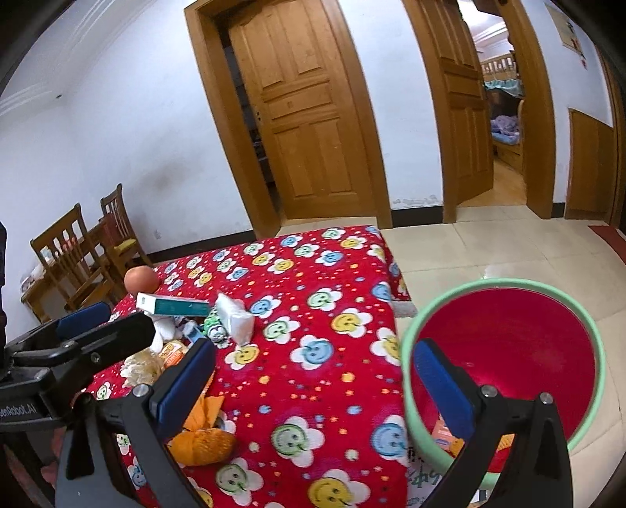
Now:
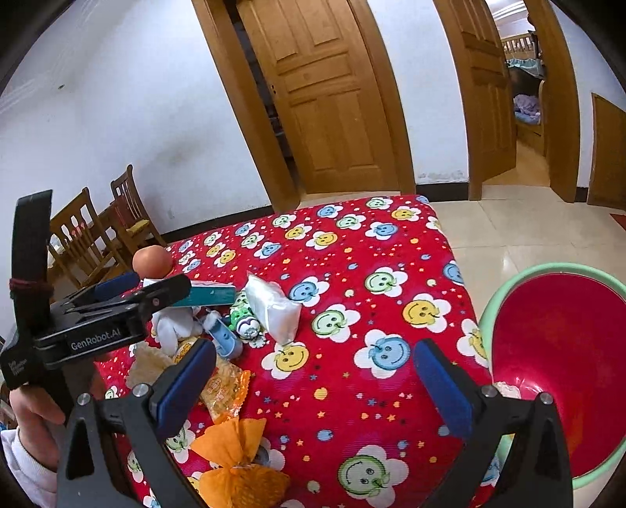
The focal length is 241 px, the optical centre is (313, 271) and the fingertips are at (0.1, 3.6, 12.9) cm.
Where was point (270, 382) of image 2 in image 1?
[230, 372]
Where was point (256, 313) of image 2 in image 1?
[223, 323]
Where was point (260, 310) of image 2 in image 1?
[225, 320]
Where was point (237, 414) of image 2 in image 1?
[203, 393]
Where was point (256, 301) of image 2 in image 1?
[223, 313]
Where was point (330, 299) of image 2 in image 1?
[280, 313]
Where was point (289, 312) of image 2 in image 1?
[244, 320]
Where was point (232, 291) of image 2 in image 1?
[206, 306]
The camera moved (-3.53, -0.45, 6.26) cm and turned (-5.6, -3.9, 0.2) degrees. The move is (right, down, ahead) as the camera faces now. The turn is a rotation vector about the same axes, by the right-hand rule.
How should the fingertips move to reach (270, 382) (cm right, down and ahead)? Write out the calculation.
In image 1: (230, 372)
Lens distortion: too large to triangulate
Depth ≈ 16.4 cm
Right of the camera ≈ -3.2 cm
Down from the camera ≈ 8.3 cm
Offset = (right, down, depth) − fingertips = (-3.2, 8.3, 16.4) − (0.1, 3.6, 12.9) = (-3.3, 4.7, 3.5) cm
Would the fingertips close on that exact spot? no
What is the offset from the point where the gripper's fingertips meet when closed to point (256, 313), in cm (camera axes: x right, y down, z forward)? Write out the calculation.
In image 1: (223, 323)
Lens distortion: too large to triangulate
Depth ≈ 20.5 cm
Right of the camera ≈ -5.1 cm
Down from the camera ≈ 3.7 cm
Offset = (right, down, depth) − fingertips = (-5.1, 3.7, 20.5) − (0.1, 3.6, 12.9) = (-5.2, 0.1, 7.6) cm
Would the fingertips close on that exact spot? no
